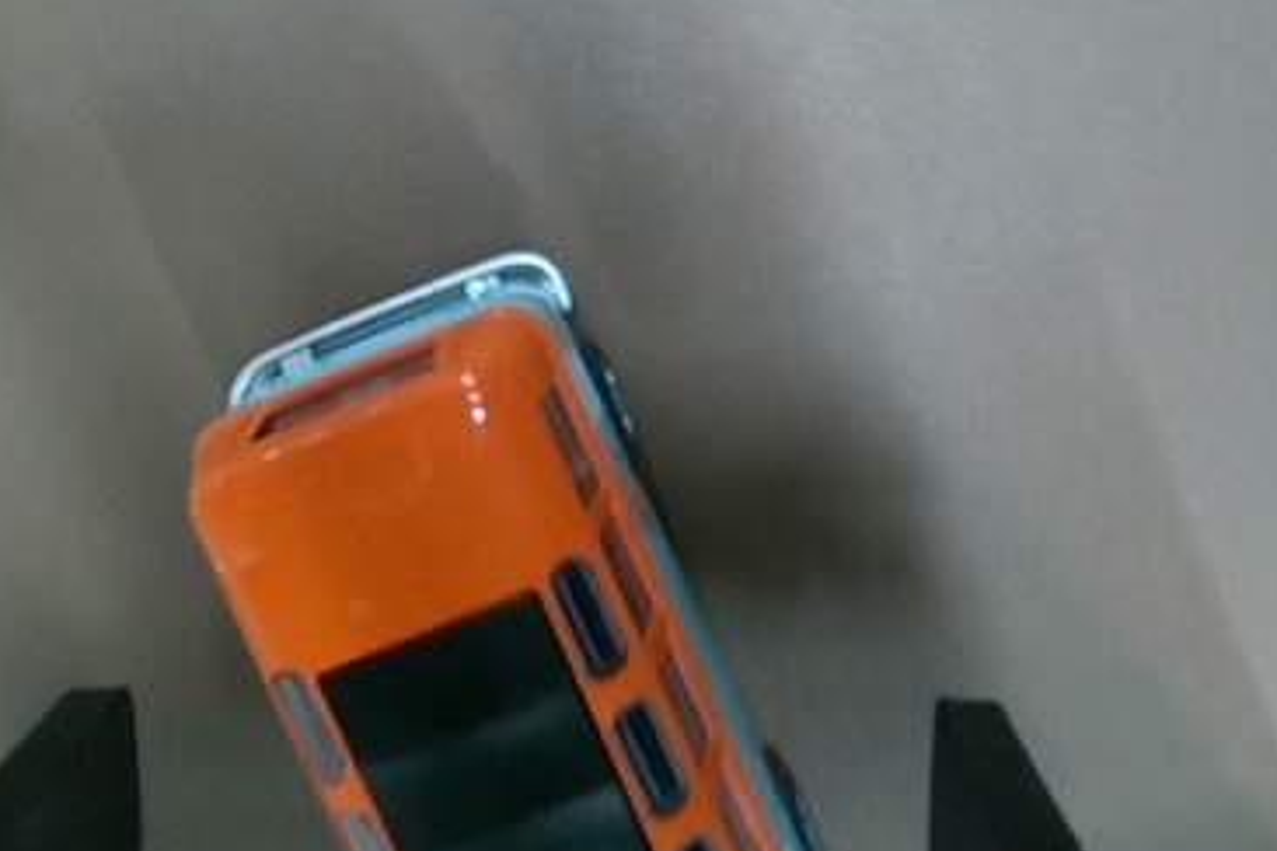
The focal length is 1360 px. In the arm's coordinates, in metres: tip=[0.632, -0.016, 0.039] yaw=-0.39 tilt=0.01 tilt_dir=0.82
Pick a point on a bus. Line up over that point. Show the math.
Bus: pixel (451, 584)
Where the gripper would land: (547, 734)
Gap right in the picture ≈ -0.009 m
Gap up in the picture ≈ 0.024 m
Picture right, in the arm's axes = (cos(yaw), sin(yaw)) = (cos(-0.39), sin(-0.39)) = (0.925, -0.380)
Picture up, in the arm's axes = (-sin(yaw), cos(yaw)) = (0.380, 0.925)
Move = gap right * picture right + gap up * picture up = -0.009 * (0.925, -0.380) + 0.024 * (0.380, 0.925) = (0.001, 0.026) m
Goal = tip + move = (0.632, -0.016) + (0.001, 0.026) = (0.633, 0.010) m
Length of the move = sqrt(0.001^2 + 0.026^2) = 0.026 m
Lined up before moving (within 0.02 m)? 0.026 >= 0.02, so no
